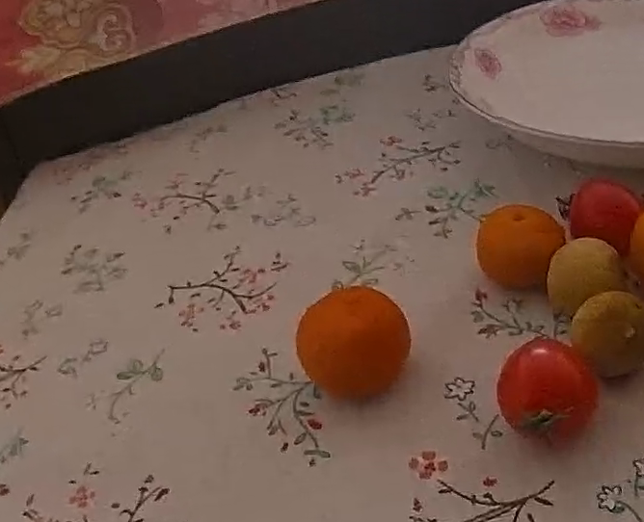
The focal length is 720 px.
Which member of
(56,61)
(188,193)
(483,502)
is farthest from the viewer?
(56,61)

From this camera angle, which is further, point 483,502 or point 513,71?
point 513,71

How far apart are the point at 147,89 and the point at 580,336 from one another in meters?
0.346

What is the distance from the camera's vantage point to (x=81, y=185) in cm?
42.9

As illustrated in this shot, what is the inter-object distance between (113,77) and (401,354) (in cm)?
31.8

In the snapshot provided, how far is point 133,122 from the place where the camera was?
0.468 m

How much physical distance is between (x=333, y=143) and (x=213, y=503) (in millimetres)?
216

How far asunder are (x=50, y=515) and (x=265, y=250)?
0.141 m

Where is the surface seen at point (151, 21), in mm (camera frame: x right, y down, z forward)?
(-110, -155, 435)

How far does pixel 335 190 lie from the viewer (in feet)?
1.104

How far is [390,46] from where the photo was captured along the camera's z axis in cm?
43.8

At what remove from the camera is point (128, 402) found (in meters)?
0.258

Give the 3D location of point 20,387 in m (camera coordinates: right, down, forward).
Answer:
(-0.130, 0.048, 0.286)

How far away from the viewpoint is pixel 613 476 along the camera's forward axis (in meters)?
0.177

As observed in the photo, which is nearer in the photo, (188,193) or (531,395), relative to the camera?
(531,395)

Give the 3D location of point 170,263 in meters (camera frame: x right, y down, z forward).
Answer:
(-0.069, -0.001, 0.325)

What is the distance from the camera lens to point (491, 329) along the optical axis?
0.236 metres

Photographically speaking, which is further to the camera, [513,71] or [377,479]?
[513,71]

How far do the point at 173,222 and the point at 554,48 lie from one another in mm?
220

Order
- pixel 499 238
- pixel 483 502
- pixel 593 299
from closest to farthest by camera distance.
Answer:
1. pixel 483 502
2. pixel 593 299
3. pixel 499 238

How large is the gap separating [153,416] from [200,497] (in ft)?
0.147

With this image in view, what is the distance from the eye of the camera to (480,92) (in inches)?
13.04

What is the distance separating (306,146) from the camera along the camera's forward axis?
0.381 metres
